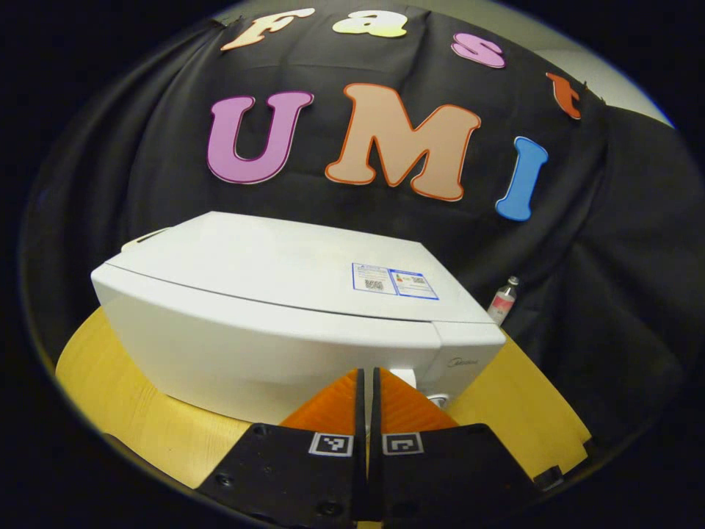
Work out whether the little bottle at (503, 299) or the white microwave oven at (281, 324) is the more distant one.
little bottle
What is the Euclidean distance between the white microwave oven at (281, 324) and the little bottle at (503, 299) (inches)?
21.6
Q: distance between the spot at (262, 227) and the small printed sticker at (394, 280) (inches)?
8.1
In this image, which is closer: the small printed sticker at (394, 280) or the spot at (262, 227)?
small printed sticker at (394, 280)
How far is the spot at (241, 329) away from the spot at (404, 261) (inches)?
8.5
